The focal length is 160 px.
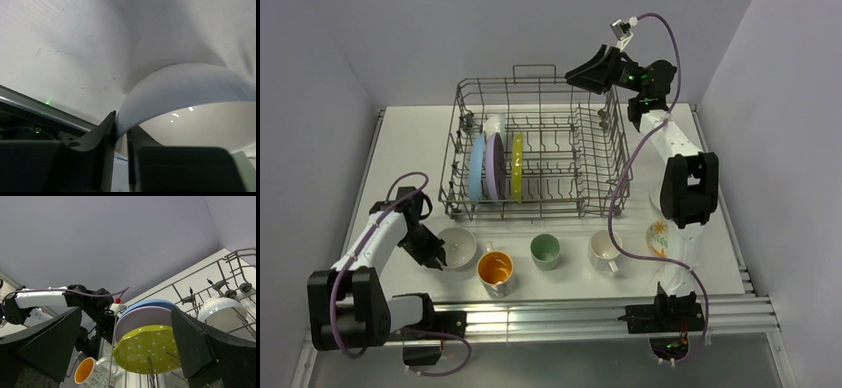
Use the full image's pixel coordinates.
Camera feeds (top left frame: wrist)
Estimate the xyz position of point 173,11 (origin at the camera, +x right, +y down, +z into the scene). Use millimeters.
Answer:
(31, -57, 104)

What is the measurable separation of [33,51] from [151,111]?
10.6 cm

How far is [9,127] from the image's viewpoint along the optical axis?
0.629 feet

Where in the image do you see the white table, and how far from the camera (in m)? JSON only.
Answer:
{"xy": [60, 48], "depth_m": 0.124}

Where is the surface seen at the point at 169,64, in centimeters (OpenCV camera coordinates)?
(3.8, -2.9, 14.0)

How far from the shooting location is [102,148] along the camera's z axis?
0.245 ft

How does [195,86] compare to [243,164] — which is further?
[243,164]

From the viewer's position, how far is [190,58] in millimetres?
135

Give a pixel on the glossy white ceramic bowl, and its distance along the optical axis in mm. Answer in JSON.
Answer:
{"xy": [192, 92], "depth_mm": 87}

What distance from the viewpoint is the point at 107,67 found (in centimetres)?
14.1

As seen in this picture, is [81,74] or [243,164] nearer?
[81,74]

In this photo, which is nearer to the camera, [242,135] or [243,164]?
[242,135]

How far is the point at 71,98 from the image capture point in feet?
0.58

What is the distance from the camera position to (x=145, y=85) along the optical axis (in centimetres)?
11.0

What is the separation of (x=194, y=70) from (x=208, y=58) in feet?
0.15

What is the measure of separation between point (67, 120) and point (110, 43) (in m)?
0.14

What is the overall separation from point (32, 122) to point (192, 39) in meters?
0.20

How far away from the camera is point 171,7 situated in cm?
10.2

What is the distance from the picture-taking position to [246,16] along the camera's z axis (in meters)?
0.11
